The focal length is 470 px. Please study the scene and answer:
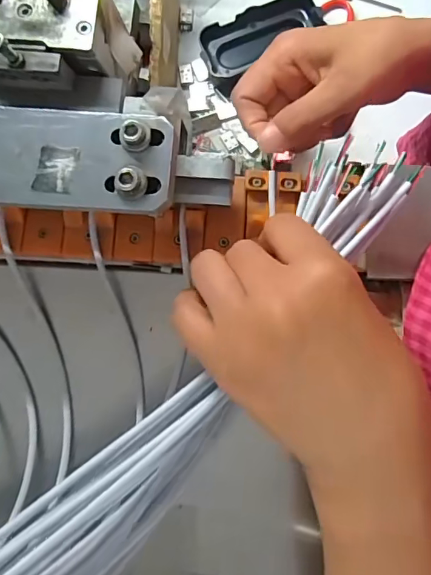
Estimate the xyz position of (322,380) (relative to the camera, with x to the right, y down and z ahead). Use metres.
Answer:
(0.038, 0.028, 0.177)

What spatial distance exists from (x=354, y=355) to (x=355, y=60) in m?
0.15

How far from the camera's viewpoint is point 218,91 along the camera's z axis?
385mm

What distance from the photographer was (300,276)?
180 millimetres

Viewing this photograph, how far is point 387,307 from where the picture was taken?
0.876 feet

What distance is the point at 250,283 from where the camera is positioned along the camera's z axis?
19.2cm

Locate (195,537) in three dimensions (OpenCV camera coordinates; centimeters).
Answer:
(-0.8, 11.4, 28.0)

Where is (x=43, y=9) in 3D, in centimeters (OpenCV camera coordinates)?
(-8.5, -13.8, 20.8)

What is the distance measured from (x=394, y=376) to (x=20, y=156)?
0.17 metres

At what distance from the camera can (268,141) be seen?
0.24 m

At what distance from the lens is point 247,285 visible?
0.19 metres

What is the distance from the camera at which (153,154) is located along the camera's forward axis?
18.8cm

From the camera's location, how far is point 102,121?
0.19 m

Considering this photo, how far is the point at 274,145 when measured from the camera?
0.24m

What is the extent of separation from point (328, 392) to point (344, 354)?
0.049 ft
